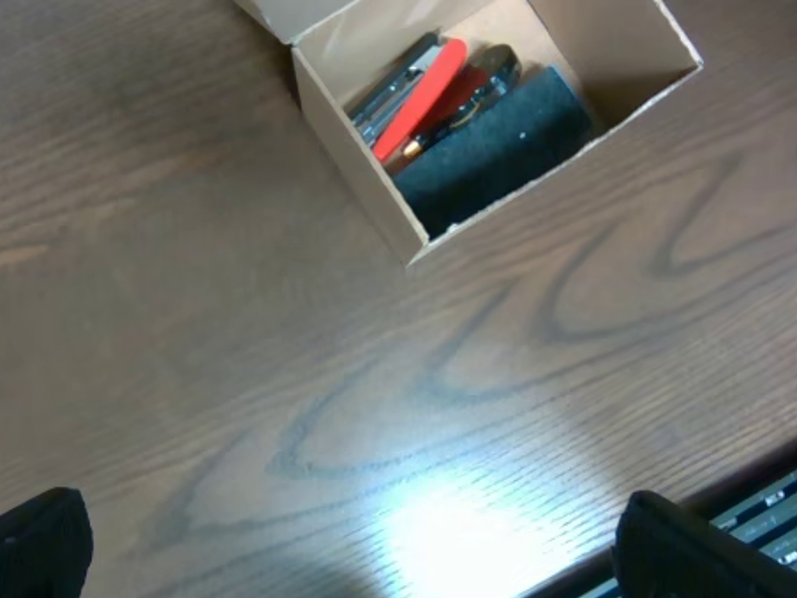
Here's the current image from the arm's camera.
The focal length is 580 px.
Input: How far is the box at column 616, row 44 laterally from where the fingertips are? (Unit: cm) Digits only. Count right as positive.
Output: 17.1
Input: I need to line up with the red marker at column 446, row 64. How far sideways? (Unit: cm) Digits only. Positive means right.
Output: 6.8
Input: Would the gripper still be short of the red marker at column 446, row 64 after advancing 18 centimetres in the direction it points?
Output: yes
Input: I'd like to know the vertical offset, gripper frame, from my fingers' line to the box at column 616, row 44. (Unit: cm) Digits only. Use signs: + is up.
Output: 6.9
Input: Give the depth of the box at column 616, row 44 relative to the camera. (Unit: cm) Digits only.
Output: 36.4
Input: Based on the wrist camera, what up or down move of the end effector aligns it with the red marker at column 446, row 64? (Unit: cm) Digits only. Use signs: + is up.
Output: 5.6
